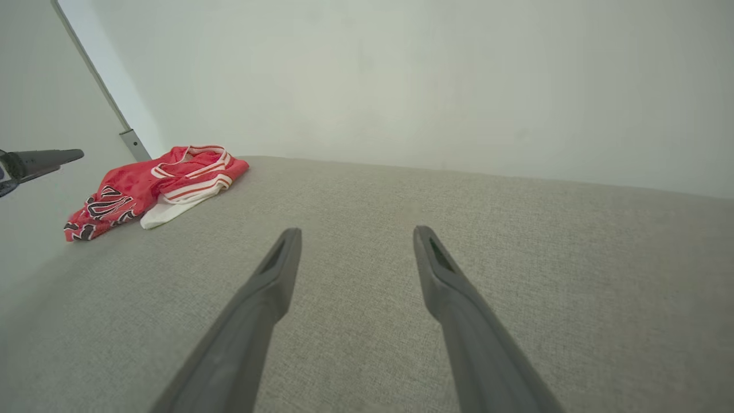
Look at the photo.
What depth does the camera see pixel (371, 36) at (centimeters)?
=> 46.9 centimeters or so.
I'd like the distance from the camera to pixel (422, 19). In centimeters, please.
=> Depth: 42.0 centimeters.
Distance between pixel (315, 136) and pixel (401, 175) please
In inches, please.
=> I get 13.7 inches.
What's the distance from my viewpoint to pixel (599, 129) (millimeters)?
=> About 389 millimeters.
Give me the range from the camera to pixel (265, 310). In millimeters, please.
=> I'd say 76 millimeters.
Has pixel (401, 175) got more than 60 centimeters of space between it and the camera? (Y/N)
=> N
